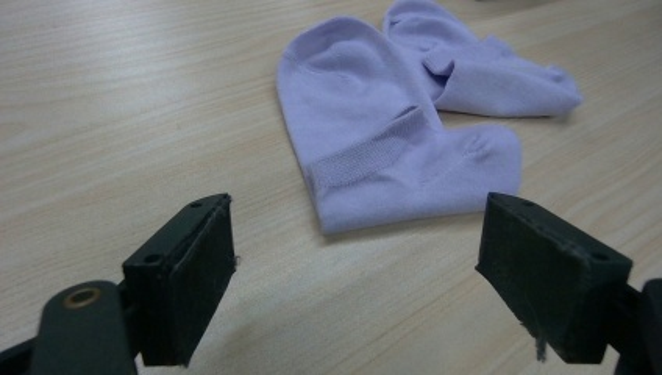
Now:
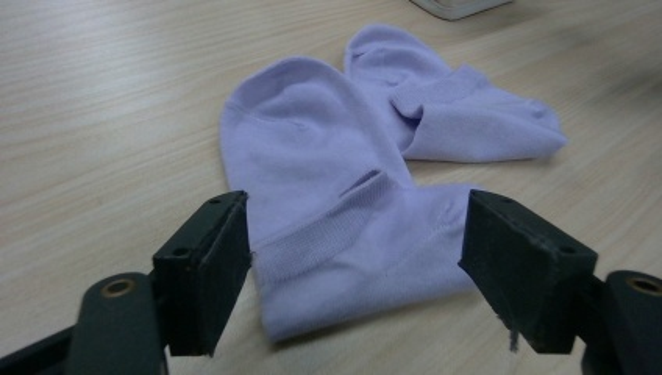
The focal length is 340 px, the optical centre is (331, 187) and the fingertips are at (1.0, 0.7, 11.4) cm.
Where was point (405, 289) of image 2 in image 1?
[437, 201]
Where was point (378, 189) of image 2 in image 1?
[415, 123]
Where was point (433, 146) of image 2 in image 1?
[461, 96]
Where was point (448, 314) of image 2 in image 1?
[471, 230]
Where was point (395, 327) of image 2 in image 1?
[427, 235]
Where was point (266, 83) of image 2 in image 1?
[316, 39]
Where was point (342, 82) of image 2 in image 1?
[382, 40]
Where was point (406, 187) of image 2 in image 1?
[437, 130]
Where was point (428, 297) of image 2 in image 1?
[456, 209]
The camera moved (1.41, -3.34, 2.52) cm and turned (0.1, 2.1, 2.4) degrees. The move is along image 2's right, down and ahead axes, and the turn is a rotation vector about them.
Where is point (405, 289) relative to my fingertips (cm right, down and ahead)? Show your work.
Same point in image 1: (437, 201)
Lens distortion: small
Corrected for the turn = (437, 201) rotated by (-0.1, -2.1, -2.4) degrees = (424, 197)
Shift in y = 197 - 289 = -92 px
Pixels from centre = 197 - 187 = 10 px
Depth = (focal length × move down - pixels from centre × move ahead) / shift = (340 × (-3.34) - 10 × 2.52) / (-92) = (-1135.6 - 25.2) / (-92) = -1160.8 / (-92) = 12.6 cm
Right of the camera = (x - centre x) × depth / focal length = (405 - 331) × 12.6 / 340 = 2.7 cm
Down from the camera = (y - centre y) × depth / focal length = (289 - 187) × 12.6 / 340 = 3.8 cm
From the fingertips = (right, down, depth) - fingertips = (2.7, 3.8, 12.6) - (1.0, 0.7, 11.4) = (1.7, 3.1, 1.2) cm
Between the fingers? no
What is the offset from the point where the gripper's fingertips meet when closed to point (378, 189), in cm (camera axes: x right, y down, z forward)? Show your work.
Same point in image 1: (415, 123)
Lens distortion: small
Corrected for the turn = (415, 123) rotated by (-0.1, -2.1, -2.4) degrees = (399, 121)
Shift in y = 121 - 189 = -68 px
Pixels from centre = 121 - 187 = -66 px
Depth = (focal length × move down - pixels from centre × move ahead) / shift = (340 × (-3.34) - (-66) × 2.52) / (-68) = (-1135.6 - (-166.32)) / (-68) = -969.28 / (-68) = 14.3 cm
Right of the camera = (x - centre x) × depth / focal length = (378 - 331) × 14.3 / 340 = 2.0 cm
Down from the camera = (y - centre y) × depth / focal length = (189 - 187) × 14.3 / 340 = 0.1 cm
From the fingertips = (right, down, depth) - fingertips = (2.0, 0.1, 14.3) - (1.0, 0.7, 11.4) = (1.0, -0.6, 2.9) cm
Between the fingers? no
